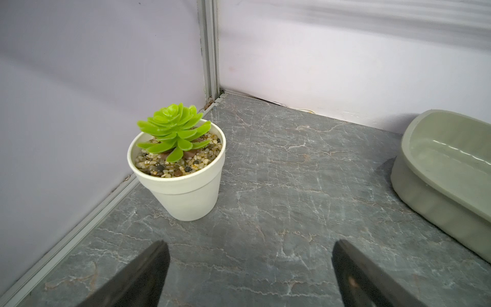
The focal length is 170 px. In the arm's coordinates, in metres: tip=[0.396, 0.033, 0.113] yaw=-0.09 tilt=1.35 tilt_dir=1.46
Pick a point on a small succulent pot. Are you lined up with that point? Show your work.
Small succulent pot: at (186, 194)
Where the gripper would land if lowered straight down: (239, 299)
Offset right in the image ≈ -0.055 m
Offset up in the image ≈ 0.060 m
Image right, in the arm's axes = (cos(yaw), sin(yaw)) = (cos(-0.09), sin(-0.09)) = (0.996, -0.090)
Image up, in the arm's axes = (-sin(yaw), cos(yaw)) = (0.090, 0.996)
Move = offset right * image right + offset up * image up = -0.055 * (0.996, -0.090) + 0.060 * (0.090, 0.996) = (-0.049, 0.065) m
Goal = tip + move = (0.396, 0.033) + (-0.049, 0.065) = (0.347, 0.098) m
Length of the move = sqrt((-0.049)^2 + 0.065^2) = 0.081 m
Lined up (within 0.02 m)? 0.081 >= 0.02, so no
